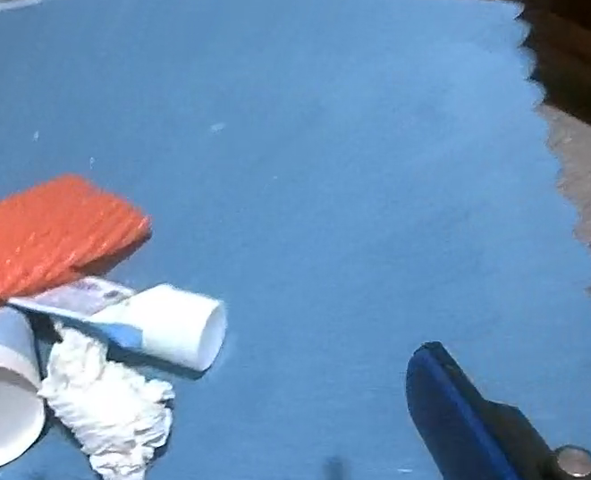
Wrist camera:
1. What's the range from the camera to the point at (572, 355)? [mm]
About 201 millimeters from the camera.
2. Between the point at (93, 441) and the point at (572, 355), how far is it? [mm]
Estimated: 182 millimeters.
3. Depth reading at the point at (15, 21)? [mm]
It's 486 millimeters away.
4. Of the two, the point at (304, 53) and the point at (490, 333), which is closest to the camera?
Going with the point at (490, 333).
5. Range to the point at (93, 441)? [mm]
About 159 millimeters from the camera.
6. Give me the depth of the point at (493, 239). [mm]
It's roughly 249 millimeters from the lens.
7. Quick sanity check: the point at (578, 91) more than 1500 millimeters out from the camera?
no
8. Distance of the point at (15, 21) relative to the point at (493, 239)? [mm]
About 503 millimeters.
